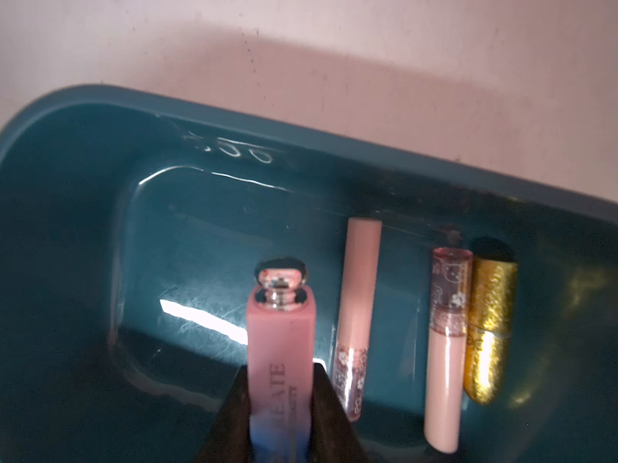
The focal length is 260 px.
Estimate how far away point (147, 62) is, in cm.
14.4
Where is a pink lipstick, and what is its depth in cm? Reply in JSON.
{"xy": [281, 320], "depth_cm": 7.0}
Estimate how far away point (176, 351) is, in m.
0.17
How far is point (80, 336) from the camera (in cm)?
14.8
